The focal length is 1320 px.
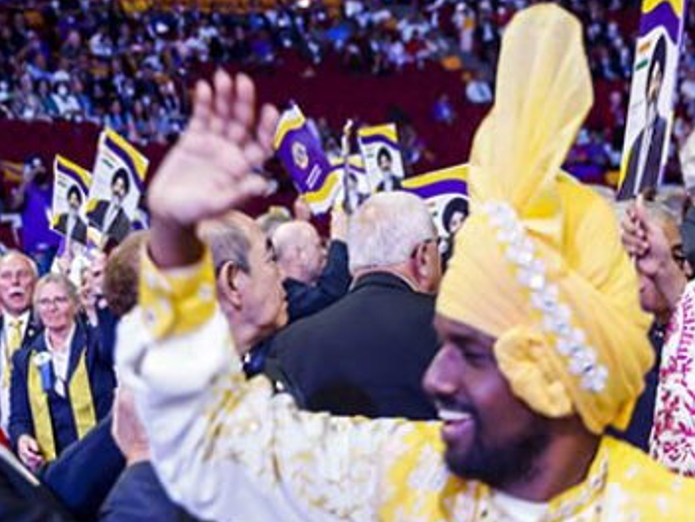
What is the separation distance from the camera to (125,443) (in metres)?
2.13

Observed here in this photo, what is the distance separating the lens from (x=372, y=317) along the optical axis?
367 centimetres

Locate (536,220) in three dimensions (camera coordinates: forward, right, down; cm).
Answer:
(169, 24, -5)

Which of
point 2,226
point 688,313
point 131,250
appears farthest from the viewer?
point 2,226

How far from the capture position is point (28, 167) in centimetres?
1782

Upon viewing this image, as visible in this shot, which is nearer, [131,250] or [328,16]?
[131,250]

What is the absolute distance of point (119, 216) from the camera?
784 cm

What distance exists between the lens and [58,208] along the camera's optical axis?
30.3 feet

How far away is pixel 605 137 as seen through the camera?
24595 millimetres

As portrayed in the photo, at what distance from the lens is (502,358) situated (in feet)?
5.38

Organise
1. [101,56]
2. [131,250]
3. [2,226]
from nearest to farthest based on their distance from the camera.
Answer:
[131,250], [2,226], [101,56]

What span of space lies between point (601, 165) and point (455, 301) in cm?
2230

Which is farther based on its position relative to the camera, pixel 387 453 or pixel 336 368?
pixel 336 368

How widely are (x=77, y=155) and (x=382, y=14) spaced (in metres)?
9.79

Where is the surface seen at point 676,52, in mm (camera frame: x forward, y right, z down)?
(3767, 949, -604)

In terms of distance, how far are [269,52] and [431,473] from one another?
23950 millimetres

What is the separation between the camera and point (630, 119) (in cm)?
405

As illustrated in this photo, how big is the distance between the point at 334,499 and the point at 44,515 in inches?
18.1

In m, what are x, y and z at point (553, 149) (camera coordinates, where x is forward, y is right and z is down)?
(1.69, 0.27, -0.14)

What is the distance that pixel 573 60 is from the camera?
168 cm

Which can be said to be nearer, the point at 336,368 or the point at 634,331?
the point at 634,331

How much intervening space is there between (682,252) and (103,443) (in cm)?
196

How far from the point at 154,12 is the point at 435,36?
5.83 meters
